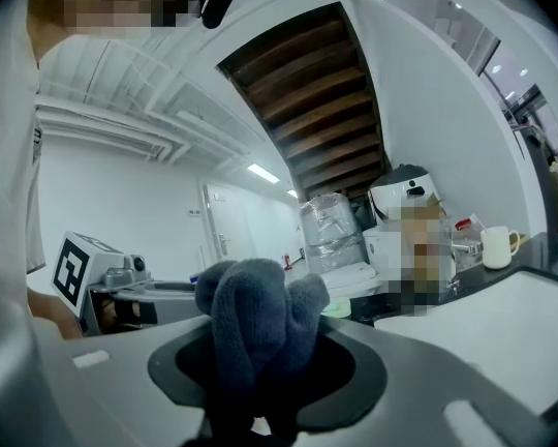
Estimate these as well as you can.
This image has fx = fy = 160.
[INFO] point (280, 161) depth: 3.29 m.
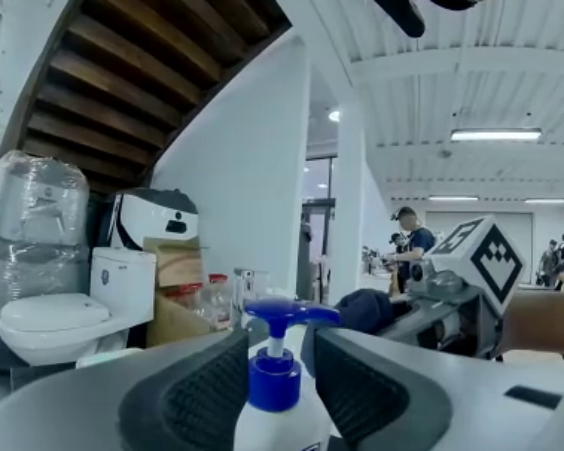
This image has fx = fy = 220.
[INFO] point (155, 164) depth: 2.05 m.
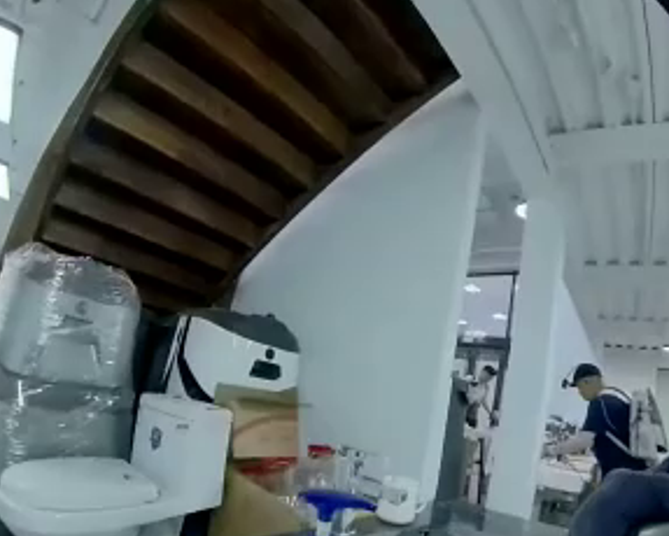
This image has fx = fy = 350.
[INFO] point (539, 129) depth: 1.77 m.
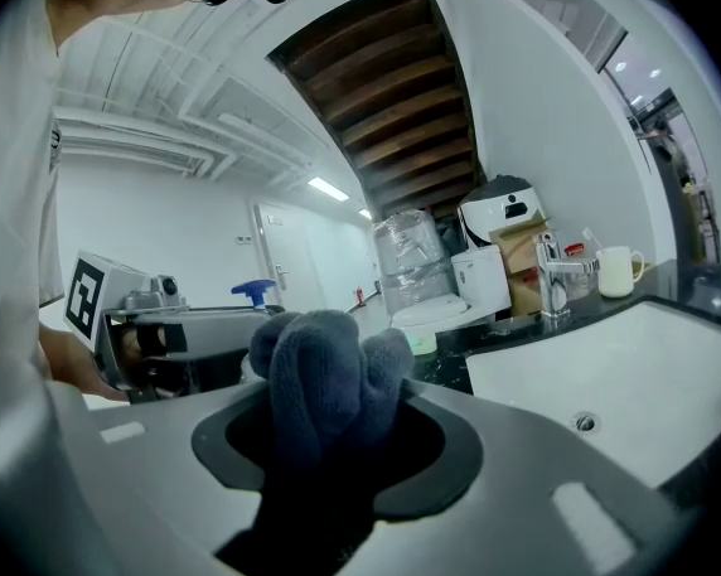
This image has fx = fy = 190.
[INFO] point (454, 277) depth: 1.32 m.
